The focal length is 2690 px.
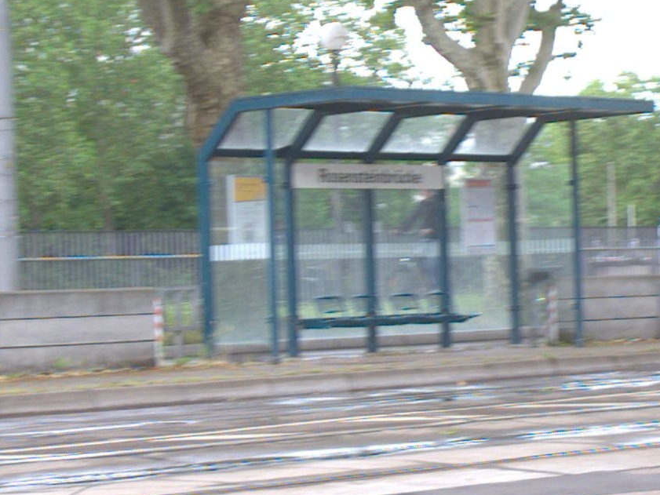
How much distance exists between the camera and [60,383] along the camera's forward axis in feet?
69.4

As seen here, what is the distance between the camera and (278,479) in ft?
45.2

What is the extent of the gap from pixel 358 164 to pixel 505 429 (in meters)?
10.6

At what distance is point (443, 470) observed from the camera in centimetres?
1393

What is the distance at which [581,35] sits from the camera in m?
38.8

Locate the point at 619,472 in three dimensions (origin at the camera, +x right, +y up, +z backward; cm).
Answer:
(149, -115, -1383)

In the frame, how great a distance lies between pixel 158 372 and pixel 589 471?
9487mm

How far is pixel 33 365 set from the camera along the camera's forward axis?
79.8 ft

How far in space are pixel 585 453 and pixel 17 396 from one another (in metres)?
6.77

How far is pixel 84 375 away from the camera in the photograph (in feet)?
75.3

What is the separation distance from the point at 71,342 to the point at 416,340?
4622 mm

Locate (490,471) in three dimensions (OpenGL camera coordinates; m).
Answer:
(0.84, -1.15, -13.96)

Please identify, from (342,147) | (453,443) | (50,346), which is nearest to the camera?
(453,443)

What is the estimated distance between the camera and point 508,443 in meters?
15.5

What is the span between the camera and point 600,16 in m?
39.0

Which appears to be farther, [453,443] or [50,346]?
[50,346]

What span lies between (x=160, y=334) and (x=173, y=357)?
286mm

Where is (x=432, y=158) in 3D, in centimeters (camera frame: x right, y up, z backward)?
(108, 93, -2835)

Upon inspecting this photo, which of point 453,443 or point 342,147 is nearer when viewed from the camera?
point 453,443

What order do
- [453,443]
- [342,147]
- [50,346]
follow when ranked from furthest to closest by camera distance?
[342,147]
[50,346]
[453,443]

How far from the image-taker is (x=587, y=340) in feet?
95.7

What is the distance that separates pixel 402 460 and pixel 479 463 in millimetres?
478
